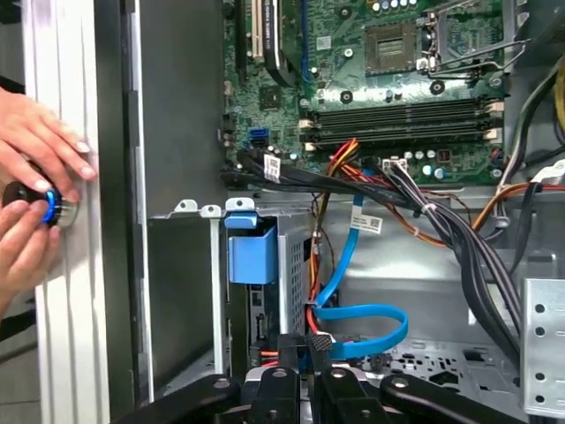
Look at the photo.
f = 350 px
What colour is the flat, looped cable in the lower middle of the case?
Blue.
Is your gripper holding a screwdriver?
No, it isn't.
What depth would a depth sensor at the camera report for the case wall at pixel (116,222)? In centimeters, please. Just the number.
19.9
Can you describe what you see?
An open desktop computer case with a green circuit board, bundles of cables and a blue plastic part, with a person's hands holding a small dark object on the left and your black gripper at the bottom.
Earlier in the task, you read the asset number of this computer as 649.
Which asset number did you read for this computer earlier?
649.
